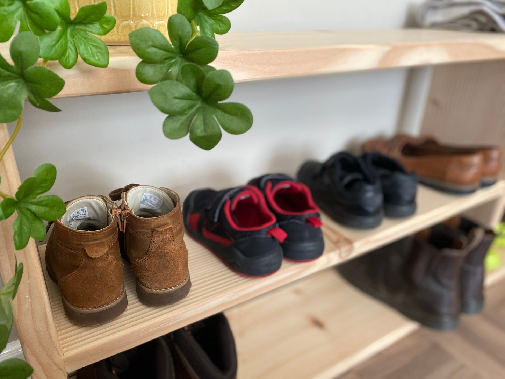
width of the pair of brown suede boots in scene: 12.9 cm.
breadth of the black leather shoe at x=345, y=190: 8.1 cm.
Euclidean the black and red sneaker at x=236, y=228–the black leather shoe at x=345, y=190: 17.3 cm.
proximity winner the pair of brown suede boots vs the black and red sneaker at x=236, y=228: The pair of brown suede boots.
